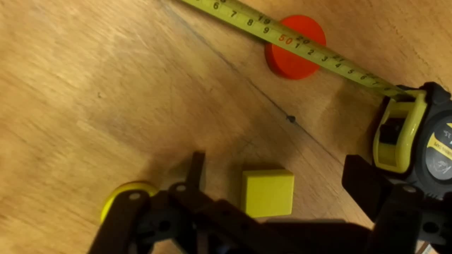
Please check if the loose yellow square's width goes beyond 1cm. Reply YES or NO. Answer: YES
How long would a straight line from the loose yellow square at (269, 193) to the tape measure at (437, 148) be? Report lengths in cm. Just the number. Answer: 10.5
